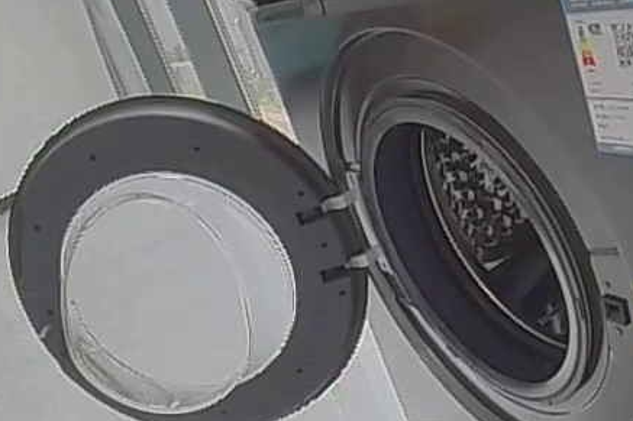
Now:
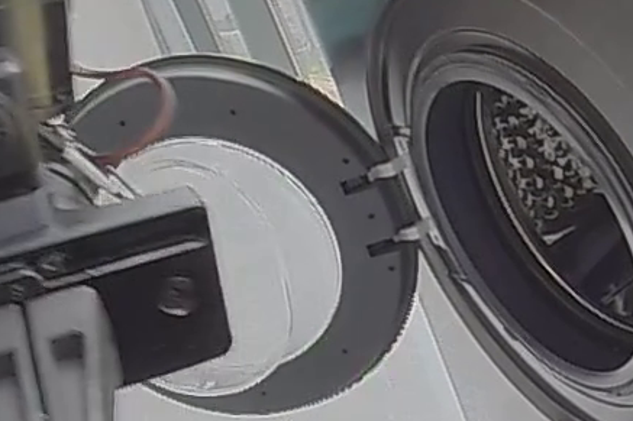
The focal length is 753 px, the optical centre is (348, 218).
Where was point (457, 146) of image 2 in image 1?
[403, 181]
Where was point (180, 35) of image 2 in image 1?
[131, 62]
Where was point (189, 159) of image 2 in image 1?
[154, 192]
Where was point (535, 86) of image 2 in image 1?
[470, 128]
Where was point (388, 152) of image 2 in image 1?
[340, 186]
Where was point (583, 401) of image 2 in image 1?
[517, 411]
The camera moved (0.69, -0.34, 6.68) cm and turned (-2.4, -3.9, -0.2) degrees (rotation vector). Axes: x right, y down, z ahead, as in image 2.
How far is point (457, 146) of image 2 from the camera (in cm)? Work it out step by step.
Match in image 1: (403, 181)
Lens distortion: small
With the camera's turn undone = (403, 181) rotated by (2.4, 3.9, 0.2) degrees = (455, 149)
Parallax in y = 149 - 146 = 3 px, too small to triangulate
Estimated depth ≈ 75.4 cm
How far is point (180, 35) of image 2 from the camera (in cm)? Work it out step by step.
Match in image 1: (131, 62)
Lens distortion: too large to triangulate
Estimated depth ≈ 439.0 cm
